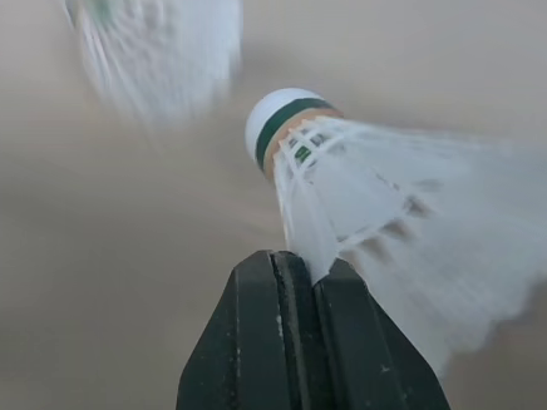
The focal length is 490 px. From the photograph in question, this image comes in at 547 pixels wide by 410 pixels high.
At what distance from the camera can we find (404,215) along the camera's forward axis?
12.8 centimetres

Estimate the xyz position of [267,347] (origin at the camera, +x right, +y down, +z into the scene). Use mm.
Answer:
(-1, 18, 62)

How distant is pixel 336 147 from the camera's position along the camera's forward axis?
0.120m

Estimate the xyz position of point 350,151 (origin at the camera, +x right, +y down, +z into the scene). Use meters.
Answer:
(0.019, -0.013, 0.122)

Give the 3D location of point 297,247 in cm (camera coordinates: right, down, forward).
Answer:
(0.4, 0.8, 9.2)

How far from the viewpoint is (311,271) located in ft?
0.262

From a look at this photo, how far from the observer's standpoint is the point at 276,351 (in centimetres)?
6.2

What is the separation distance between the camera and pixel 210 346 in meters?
0.064

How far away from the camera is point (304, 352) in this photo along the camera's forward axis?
0.064 metres

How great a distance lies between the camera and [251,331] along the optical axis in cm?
6.5

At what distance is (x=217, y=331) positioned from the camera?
66 millimetres

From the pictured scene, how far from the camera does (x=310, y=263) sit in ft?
0.270
